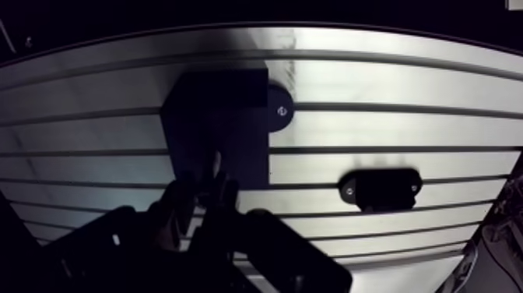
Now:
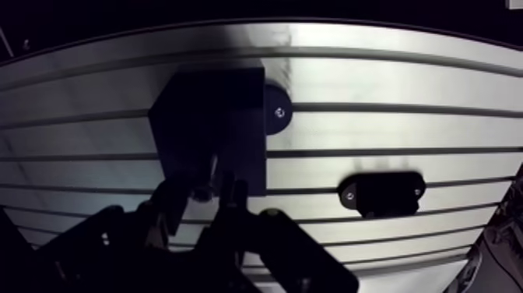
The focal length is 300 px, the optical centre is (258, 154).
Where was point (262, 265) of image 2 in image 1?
hidden
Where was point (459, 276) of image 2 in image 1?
[455, 271]
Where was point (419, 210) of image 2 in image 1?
[416, 205]
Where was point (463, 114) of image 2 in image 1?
[459, 114]
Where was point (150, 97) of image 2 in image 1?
[159, 95]
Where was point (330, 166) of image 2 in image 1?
[331, 162]
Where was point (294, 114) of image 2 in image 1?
[296, 112]
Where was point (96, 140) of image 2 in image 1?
[105, 137]
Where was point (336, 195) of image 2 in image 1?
[336, 190]
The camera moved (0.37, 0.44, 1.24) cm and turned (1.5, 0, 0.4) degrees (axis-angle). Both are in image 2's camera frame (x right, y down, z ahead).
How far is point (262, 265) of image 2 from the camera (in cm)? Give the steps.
In image 1: hidden, so can't triangulate
Depth: about 40.6 cm
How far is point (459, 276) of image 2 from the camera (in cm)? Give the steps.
In image 1: (455, 271)
Lens distortion: too large to triangulate
Depth: about 43.2 cm
